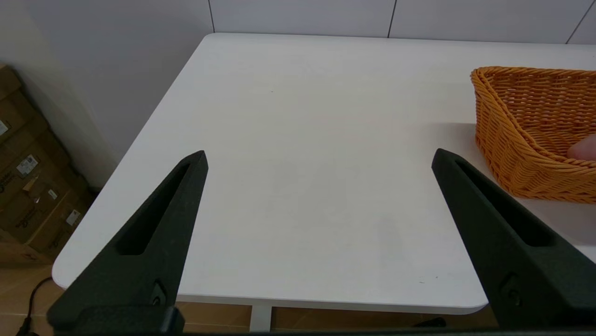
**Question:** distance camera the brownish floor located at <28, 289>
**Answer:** around 0.897 m

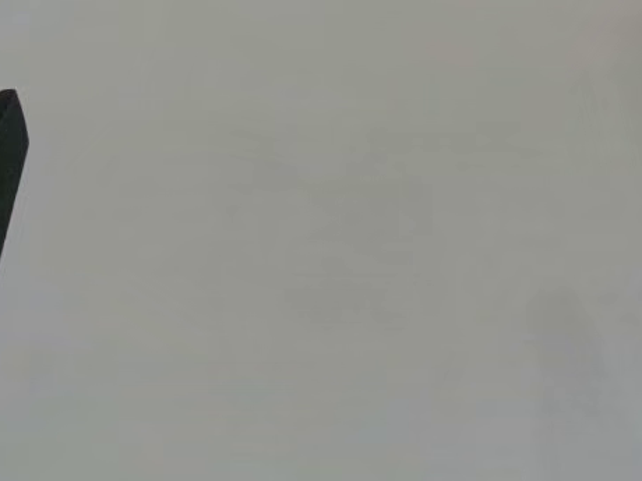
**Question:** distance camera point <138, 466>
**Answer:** around 0.293 m

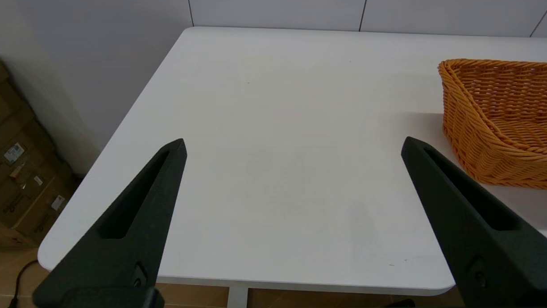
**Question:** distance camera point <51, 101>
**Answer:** around 0.837 m

